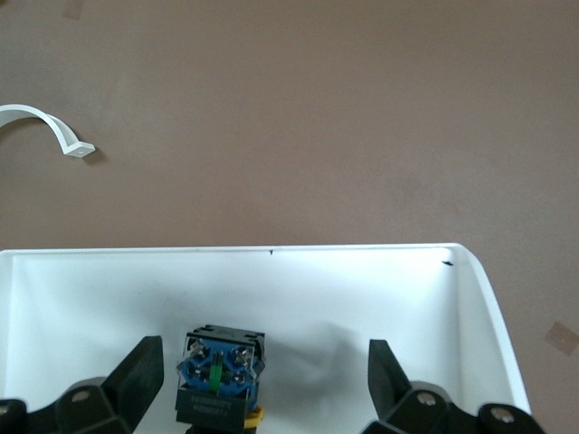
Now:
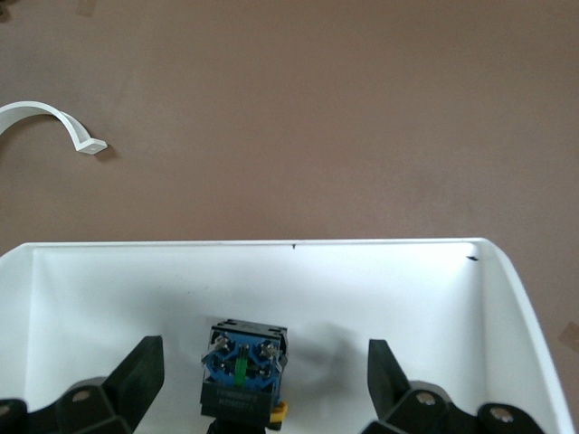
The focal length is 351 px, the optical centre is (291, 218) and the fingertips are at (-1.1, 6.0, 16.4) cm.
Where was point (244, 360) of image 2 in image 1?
[219, 367]
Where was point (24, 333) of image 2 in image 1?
[2, 341]
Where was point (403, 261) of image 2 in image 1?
[378, 267]
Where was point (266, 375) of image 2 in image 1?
[240, 381]
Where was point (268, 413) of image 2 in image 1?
[242, 419]
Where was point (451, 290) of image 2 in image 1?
[428, 294]
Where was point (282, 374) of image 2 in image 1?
[259, 380]
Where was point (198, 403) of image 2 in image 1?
[174, 410]
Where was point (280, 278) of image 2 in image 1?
[256, 283]
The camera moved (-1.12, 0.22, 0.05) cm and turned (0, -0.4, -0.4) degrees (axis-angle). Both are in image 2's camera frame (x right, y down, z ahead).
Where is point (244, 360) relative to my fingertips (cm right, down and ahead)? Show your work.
Same point in image 1: (219, 367)
Lens distortion: small
With the camera's turn undone = (219, 367) rotated by (0, 0.4, 0.4) degrees = (221, 366)
Parallax in x = 221 - 244 = -23 px
Pixels from centre = 221 - 291 = -70 px
Depth = (focal length * move right - pixels from centre * move ahead) / parallax = (351 * (-1.12) - (-70) * 0.05) / (-23) = (-393.12 - (-3.5)) / (-23) = -389.62 / (-23) = 16.9 cm
Right of the camera = (x - centre x) * depth / focal length = (244 - 291) * 16.9 / 351 = -2.3 cm
Down from the camera = (y - centre y) * depth / focal length = (360 - 218) * 16.9 / 351 = 6.8 cm
From the fingertips = (right, down, depth) - fingertips = (-2.3, 6.8, 16.9) - (-1.1, 6.0, 16.4) = (-1.2, 0.8, 0.5) cm
Would closing now pinch that exact spot? maybe
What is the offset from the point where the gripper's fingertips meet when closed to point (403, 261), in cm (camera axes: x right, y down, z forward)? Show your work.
Same point in image 1: (378, 267)
Lens distortion: small
With the camera's turn undone = (378, 267) rotated by (0, 0.4, 0.4) degrees = (380, 268)
Parallax in x = 380 - 403 = -23 px
Pixels from centre = 380 - 291 = 89 px
Depth = (focal length * move right - pixels from centre * move ahead) / parallax = (351 * (-1.12) - 89 * 0.05) / (-23) = (-393.12 - 4.45) / (-23) = -397.57 / (-23) = 17.3 cm
Right of the camera = (x - centre x) * depth / focal length = (403 - 291) * 17.3 / 351 = 5.5 cm
Down from the camera = (y - centre y) * depth / focal length = (261 - 218) * 17.3 / 351 = 2.1 cm
From the fingertips = (right, down, depth) - fingertips = (5.5, 2.1, 17.3) - (-1.1, 6.0, 16.4) = (6.6, -3.9, 0.9) cm
Would closing now pinch that exact spot? no
